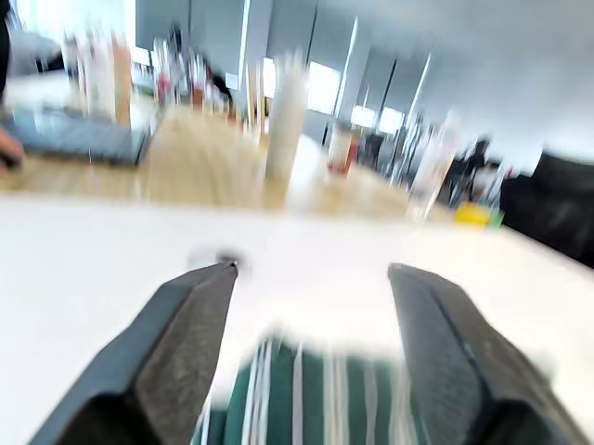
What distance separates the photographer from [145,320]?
0.06m

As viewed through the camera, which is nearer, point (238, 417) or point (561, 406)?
point (561, 406)

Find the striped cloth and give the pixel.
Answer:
[305,408]

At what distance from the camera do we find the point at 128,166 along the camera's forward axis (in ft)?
1.25

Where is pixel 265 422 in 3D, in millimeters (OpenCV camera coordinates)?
(-18, 84, 130)

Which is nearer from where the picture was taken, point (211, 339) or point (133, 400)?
point (133, 400)

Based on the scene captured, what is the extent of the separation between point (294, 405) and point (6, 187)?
328 millimetres

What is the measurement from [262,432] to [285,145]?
549 mm

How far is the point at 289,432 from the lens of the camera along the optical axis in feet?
0.42

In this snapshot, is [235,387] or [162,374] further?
[235,387]

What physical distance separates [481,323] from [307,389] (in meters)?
0.11

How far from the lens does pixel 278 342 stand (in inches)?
6.79

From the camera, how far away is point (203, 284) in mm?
74

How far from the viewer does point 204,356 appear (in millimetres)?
74

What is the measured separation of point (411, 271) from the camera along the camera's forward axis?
8.5 centimetres

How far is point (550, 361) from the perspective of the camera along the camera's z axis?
23.4 cm

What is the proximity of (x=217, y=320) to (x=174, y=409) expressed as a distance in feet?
0.09

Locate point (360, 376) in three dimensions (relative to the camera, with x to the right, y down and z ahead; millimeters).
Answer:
(33, 79, 165)
